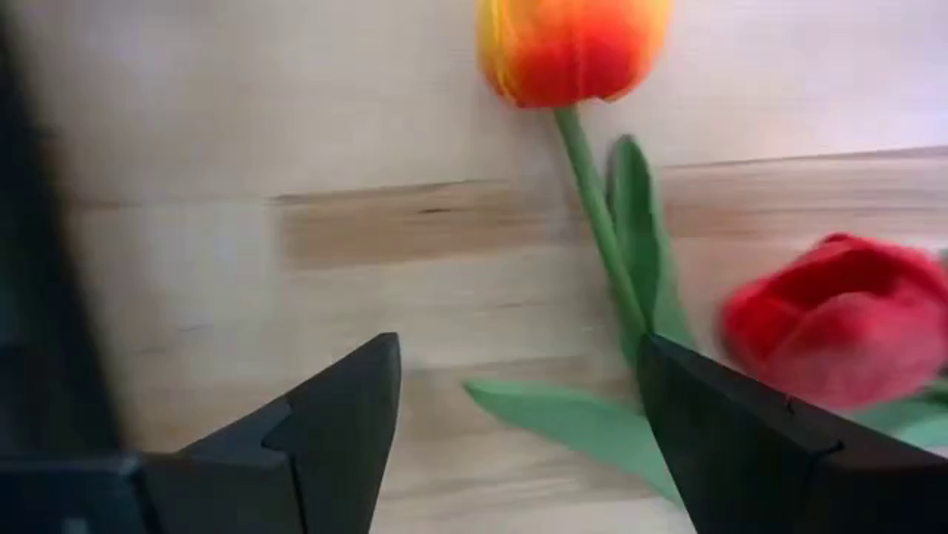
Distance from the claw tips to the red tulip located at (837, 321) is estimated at 0.060 m.
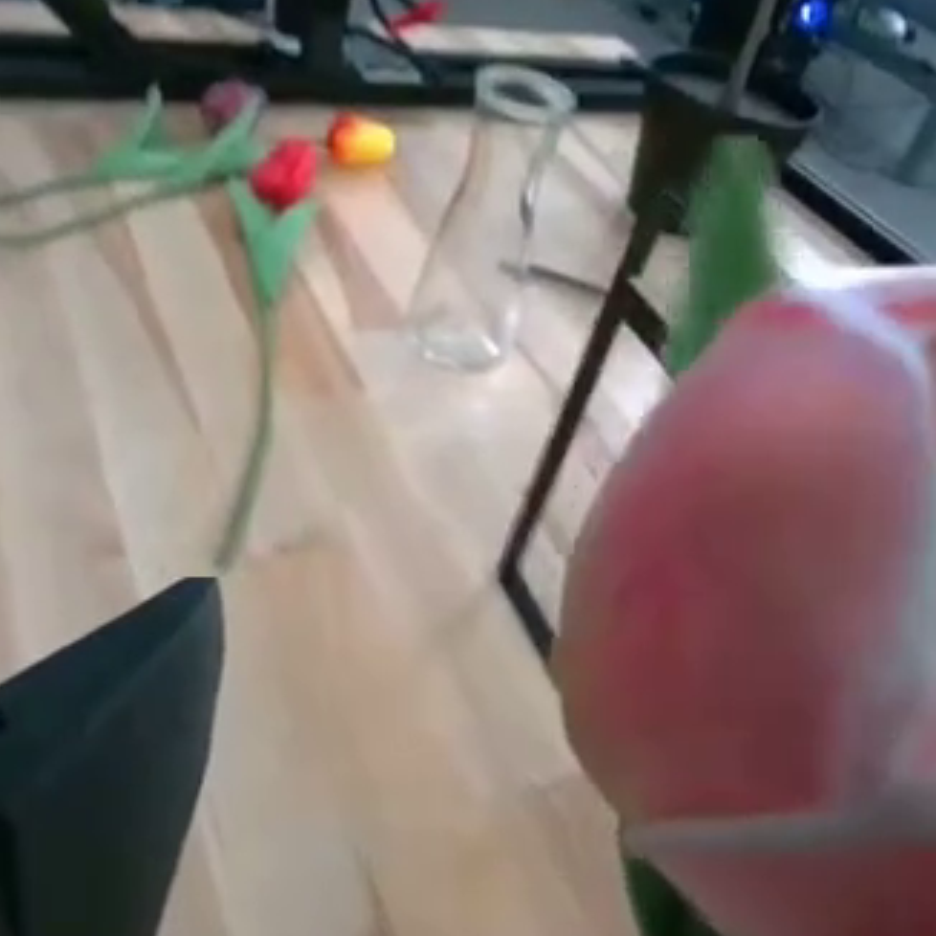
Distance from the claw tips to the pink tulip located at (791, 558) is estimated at 0.051 m.
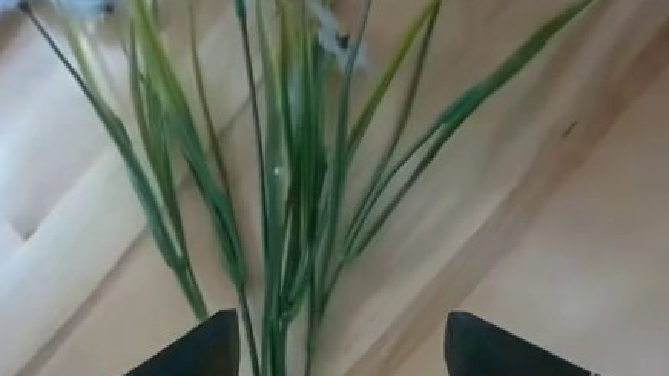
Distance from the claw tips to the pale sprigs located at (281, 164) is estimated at 0.091 m.
